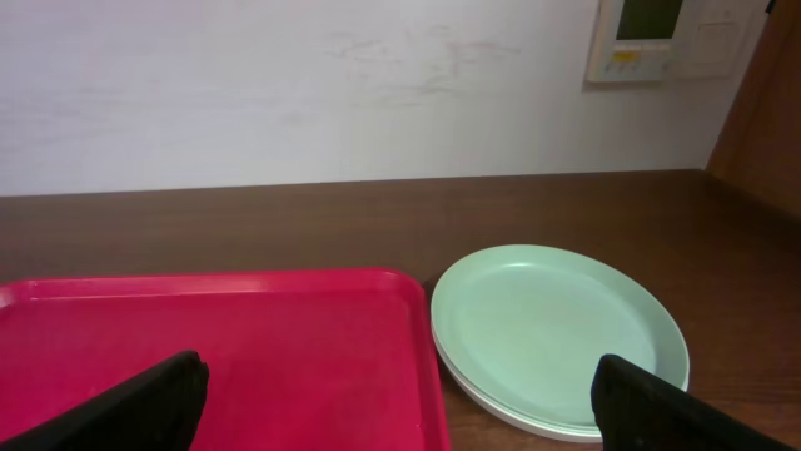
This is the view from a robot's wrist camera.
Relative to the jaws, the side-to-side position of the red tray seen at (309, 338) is 7.3 centimeters left.
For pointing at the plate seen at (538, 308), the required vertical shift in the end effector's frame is down.
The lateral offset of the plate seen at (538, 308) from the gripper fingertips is 12.3 centimeters right.
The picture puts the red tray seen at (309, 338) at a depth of 33.5 centimeters.
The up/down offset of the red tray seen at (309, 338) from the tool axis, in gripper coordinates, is 15.4 centimeters down.
